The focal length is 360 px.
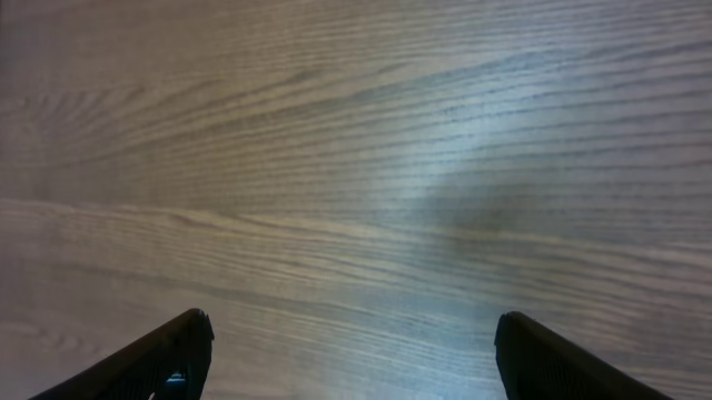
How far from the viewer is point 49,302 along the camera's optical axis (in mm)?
438

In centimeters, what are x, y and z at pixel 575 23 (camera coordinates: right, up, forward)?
(13.8, 10.8, 22.2)

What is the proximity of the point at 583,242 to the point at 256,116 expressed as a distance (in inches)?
10.38

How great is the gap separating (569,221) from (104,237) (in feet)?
1.454

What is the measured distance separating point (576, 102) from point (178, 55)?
328mm

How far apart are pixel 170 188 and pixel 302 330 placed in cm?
18.6

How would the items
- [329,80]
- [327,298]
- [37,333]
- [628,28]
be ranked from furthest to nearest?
[37,333] > [327,298] > [329,80] > [628,28]

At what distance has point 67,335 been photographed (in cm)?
43.2

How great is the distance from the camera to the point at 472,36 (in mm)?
243

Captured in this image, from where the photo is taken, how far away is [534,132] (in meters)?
0.236

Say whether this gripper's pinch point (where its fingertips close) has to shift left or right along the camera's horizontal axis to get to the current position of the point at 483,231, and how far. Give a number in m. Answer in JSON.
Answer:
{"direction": "right", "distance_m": 0.092}

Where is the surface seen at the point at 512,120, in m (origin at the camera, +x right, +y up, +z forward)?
(0.107, 0.052, 0.240)

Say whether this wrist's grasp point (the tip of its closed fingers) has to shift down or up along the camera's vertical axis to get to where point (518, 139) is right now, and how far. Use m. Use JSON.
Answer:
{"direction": "up", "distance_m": 0.074}

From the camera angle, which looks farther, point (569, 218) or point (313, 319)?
point (313, 319)

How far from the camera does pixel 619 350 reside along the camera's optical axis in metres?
0.232

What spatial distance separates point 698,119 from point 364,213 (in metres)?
0.213

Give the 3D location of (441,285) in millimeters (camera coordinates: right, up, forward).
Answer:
(66, -64, 268)

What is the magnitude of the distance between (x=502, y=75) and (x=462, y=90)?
0.088ft

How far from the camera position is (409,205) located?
0.270 m

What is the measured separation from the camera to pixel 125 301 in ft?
1.280

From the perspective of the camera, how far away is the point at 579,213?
0.761 feet

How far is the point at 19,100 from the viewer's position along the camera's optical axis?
16.42 inches

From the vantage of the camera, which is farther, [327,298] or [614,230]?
[327,298]

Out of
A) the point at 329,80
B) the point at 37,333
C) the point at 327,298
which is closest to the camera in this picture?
the point at 329,80

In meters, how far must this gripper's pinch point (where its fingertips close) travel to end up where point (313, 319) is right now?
0.228

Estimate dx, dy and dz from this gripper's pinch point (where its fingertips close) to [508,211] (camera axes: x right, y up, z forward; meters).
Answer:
(0.107, 0.026, 0.152)

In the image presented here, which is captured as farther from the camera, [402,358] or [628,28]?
[402,358]
